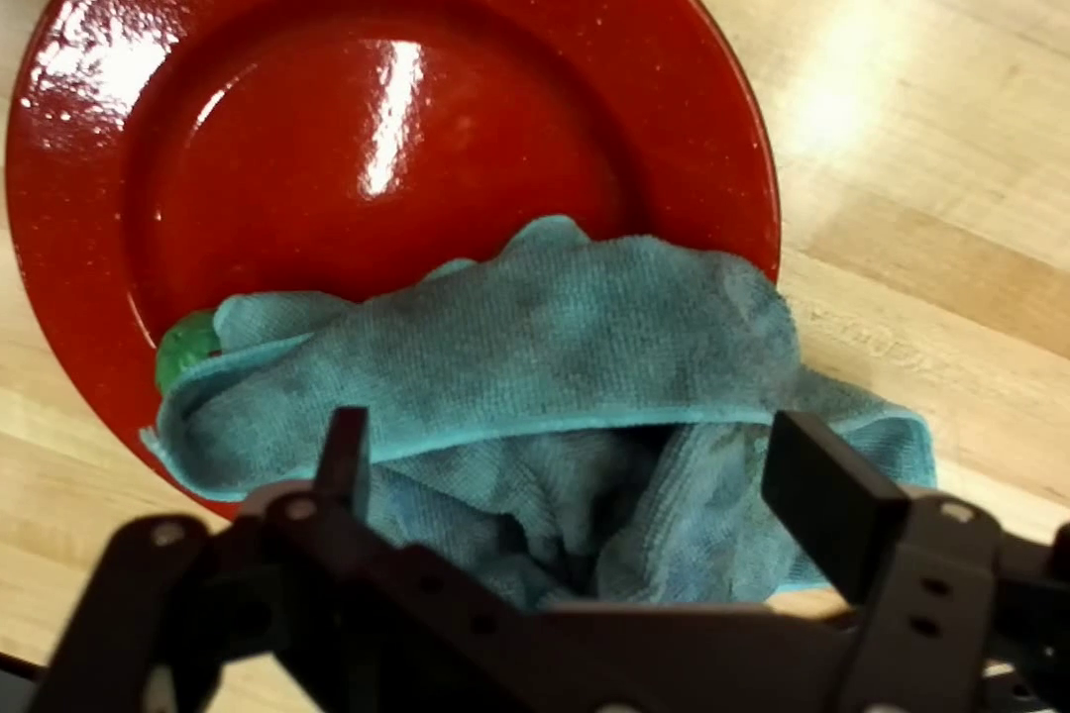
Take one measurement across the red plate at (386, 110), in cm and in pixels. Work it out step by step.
Physical span ≈ 24.0 cm
Edge pixels: (19, 258), (725, 44)
Span in pixels = √((725 − 19)² + (258 − 44)²) = 738 px
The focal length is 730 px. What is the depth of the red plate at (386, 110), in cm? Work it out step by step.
Depth = focal length × physical span ÷ span in pixels = 730 × 24.0 ÷ 738 = 23.7 cm
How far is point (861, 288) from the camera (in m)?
0.249
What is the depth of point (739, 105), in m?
0.204
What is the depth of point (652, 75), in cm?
20.8
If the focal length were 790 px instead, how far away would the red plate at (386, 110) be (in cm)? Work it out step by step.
Depth = focal length × physical span ÷ span in pixels = 790 × 24.0 ÷ 738 = 25.7 cm
